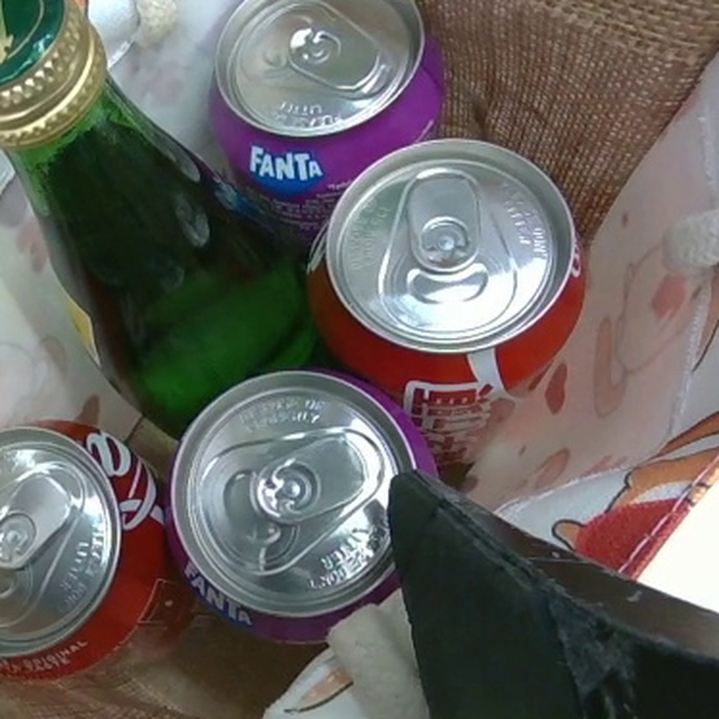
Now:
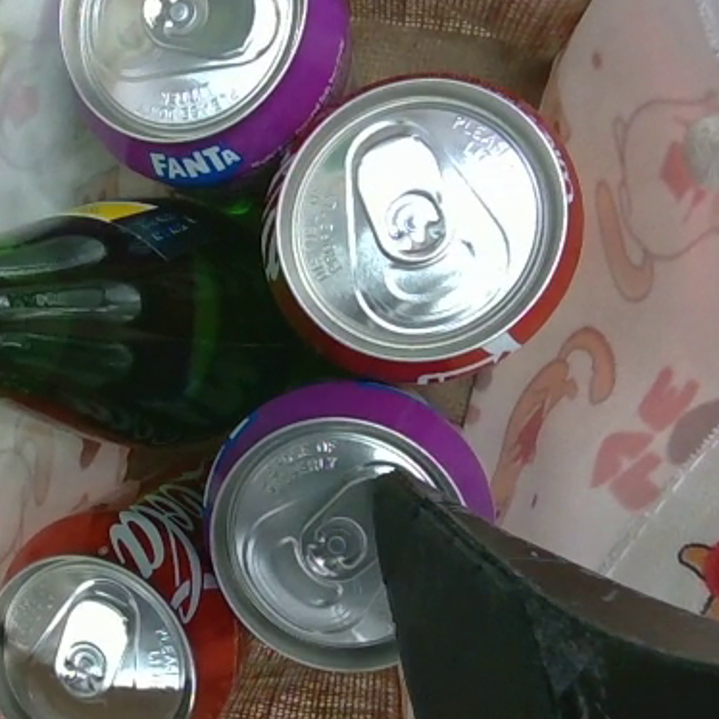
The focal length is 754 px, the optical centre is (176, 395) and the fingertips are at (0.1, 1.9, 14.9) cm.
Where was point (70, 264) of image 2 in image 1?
[172, 160]
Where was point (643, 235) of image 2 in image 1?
[625, 356]
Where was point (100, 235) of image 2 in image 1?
[200, 168]
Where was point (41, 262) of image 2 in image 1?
[152, 142]
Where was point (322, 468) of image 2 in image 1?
[303, 420]
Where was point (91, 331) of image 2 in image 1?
[166, 225]
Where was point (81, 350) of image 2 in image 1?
[149, 233]
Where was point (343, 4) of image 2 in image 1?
[439, 94]
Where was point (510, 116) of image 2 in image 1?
[543, 193]
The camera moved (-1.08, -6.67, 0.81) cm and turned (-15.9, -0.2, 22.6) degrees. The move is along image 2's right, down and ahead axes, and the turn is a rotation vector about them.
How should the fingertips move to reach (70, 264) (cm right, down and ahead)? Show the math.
Match in image 1: (172, 160)
Lens distortion: small
Corrected for the turn = (172, 160) rotated by (15.9, 0.2, -22.6) degrees = (27, -69)
Shift in y = -69 - 264 = -333 px
Pixels from centre = -69 - 395 = -464 px
Depth = (focal length · move down - pixels from centre · move ahead) / shift = (754 · (-6.67) - (-464) · 0.81) / (-333) = (-5029.18 - (-375.84)) / (-333) = -4653.34 / (-333) = 14.0 cm
Right of the camera = (x - centre x) · depth / focal length = (70 - 176) · 14.0 / 754 = -2.0 cm
Down from the camera = (y - centre y) · depth / focal length = (264 - 395) · 14.0 / 754 = -2.4 cm
From the fingertips = (right, down, depth) - fingertips = (-2.0, -2.4, 14.0) - (0.1, 1.9, 14.9) = (-2.1, -4.3, -0.9) cm
Between the fingers? no
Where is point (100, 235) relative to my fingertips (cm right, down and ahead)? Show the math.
Match in image 1: (200, 168)
Lens distortion: small
Corrected for the turn = (200, 168) rotated by (15.9, 0.2, -22.6) degrees = (60, -73)
Shift in y = -73 - 235 = -308 px
Pixels from centre = -73 - 395 = -468 px
Depth = (focal length · move down - pixels from centre · move ahead) / shift = (754 · (-6.67) - (-468) · 0.81) / (-308) = (-5029.18 - (-379.08)) / (-308) = -4650.1 / (-308) = 15.1 cm
Right of the camera = (x - centre x) · depth / focal length = (100 - 176) · 15.1 / 754 = -1.5 cm
Down from the camera = (y - centre y) · depth / focal length = (235 - 395) · 15.1 / 754 = -3.2 cm
From the fingertips = (right, down, depth) - fingertips = (-1.5, -3.2, 15.1) - (0.1, 1.9, 14.9) = (-1.6, -5.1, 0.2) cm
Between the fingers? no
